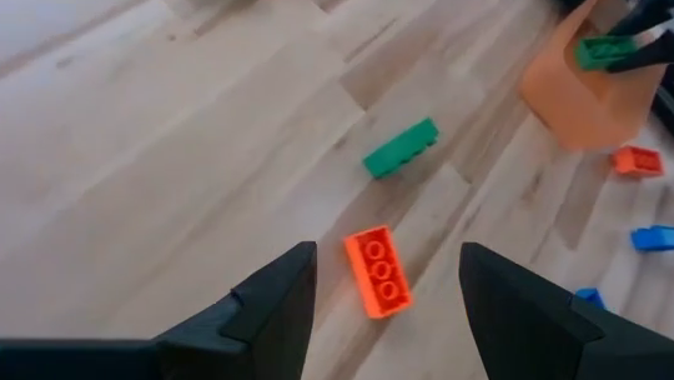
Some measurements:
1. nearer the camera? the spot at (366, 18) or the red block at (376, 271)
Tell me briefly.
The red block at (376, 271).
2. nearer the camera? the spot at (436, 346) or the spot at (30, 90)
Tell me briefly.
The spot at (30, 90).
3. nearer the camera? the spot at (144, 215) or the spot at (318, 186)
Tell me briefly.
The spot at (144, 215).
